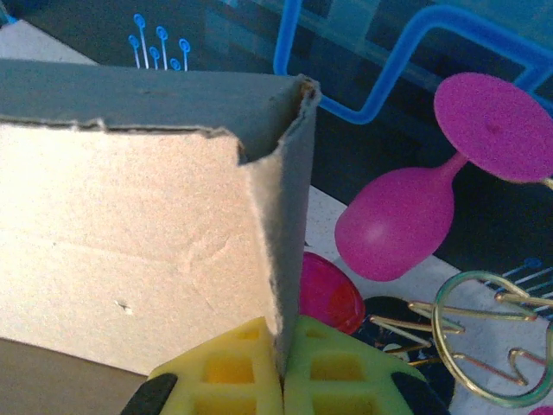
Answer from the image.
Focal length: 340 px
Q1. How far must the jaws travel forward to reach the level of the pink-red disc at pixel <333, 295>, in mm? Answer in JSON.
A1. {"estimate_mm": 193}

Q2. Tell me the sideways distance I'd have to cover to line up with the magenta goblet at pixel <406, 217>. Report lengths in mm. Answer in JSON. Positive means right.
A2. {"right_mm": 93}

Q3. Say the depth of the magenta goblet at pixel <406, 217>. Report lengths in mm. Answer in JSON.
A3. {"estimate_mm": 250}

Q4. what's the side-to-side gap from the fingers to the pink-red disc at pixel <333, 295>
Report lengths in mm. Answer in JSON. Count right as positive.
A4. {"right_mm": 52}

